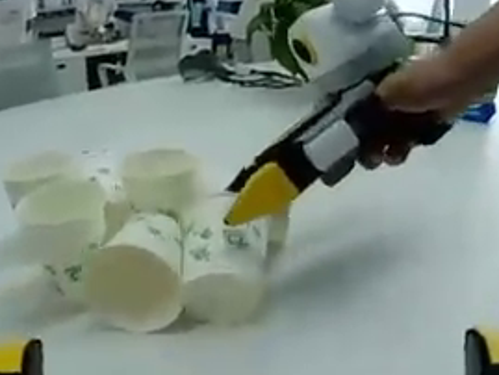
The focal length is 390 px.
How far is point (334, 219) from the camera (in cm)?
41.1
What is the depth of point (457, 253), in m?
0.337
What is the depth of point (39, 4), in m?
4.166
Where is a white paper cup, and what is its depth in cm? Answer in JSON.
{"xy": [160, 177], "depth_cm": 31.6}
